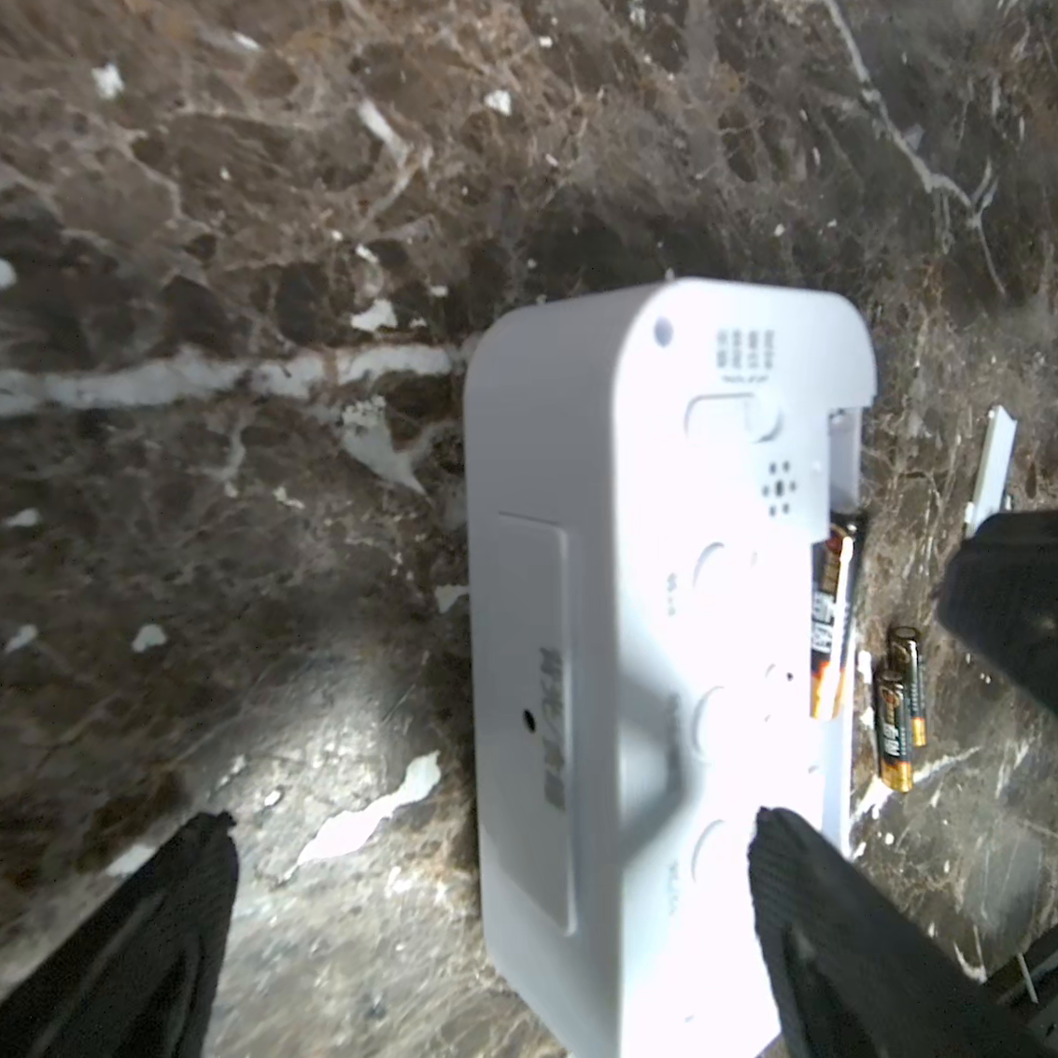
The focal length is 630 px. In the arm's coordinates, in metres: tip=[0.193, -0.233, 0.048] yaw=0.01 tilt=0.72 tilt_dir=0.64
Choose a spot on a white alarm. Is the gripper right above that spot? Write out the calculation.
White alarm: at (663, 410)
Where the gripper would land: (381, 746)
Gap right in the image ≈ 0.024 m
Gap up in the image ≈ 0.061 m
Image right, in the arm's axes = (cos(yaw), sin(yaw)) = (cos(0.01), sin(0.01)) = (1.000, 0.010)
Image up, in the arm's axes = (-sin(yaw), cos(yaw)) = (-0.010, 1.000)
Move = gap right × image right + gap up × image up = 0.024 × (1.000, 0.010) + 0.061 × (-0.010, 1.000) = (0.023, 0.061) m
Target = tip + move = (0.193, -0.233) + (0.023, 0.061) = (0.216, -0.172) m
Length of the move = √(0.023² + 0.061²) = 0.065 m
Lined up (within 0.02 m)? 0.065 ≥ 0.02, so no
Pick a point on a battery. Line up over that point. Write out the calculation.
Battery: at (894, 725)
Where the gripper would land: (381, 746)
Gap right in the image ≈ 0.202 m
Gap up in the image ≈ -0.044 m (measured in the arm's xy plane; from this camera angle, the point appears above the landing spot)
Image right, in the arm's axes = (cos(yaw), sin(yaw)) = (cos(0.01), sin(0.01)) = (1.000, 0.010)
Image up, in the arm's axes = (-sin(yaw), cos(yaw)) = (-0.010, 1.000)
Move = gap right × image right + gap up × image up = 0.202 × (1.000, 0.010) + (-0.044) × (-0.010, 1.000) = (0.202, -0.042) m
Target = tip + move = (0.193, -0.233) + (0.202, -0.042) = (0.395, -0.275) m
Length of the move = √(0.202² + (-0.042)²) = 0.206 m
Lined up before the move (within 0.02 m)? 0.206 ≥ 0.02, so no
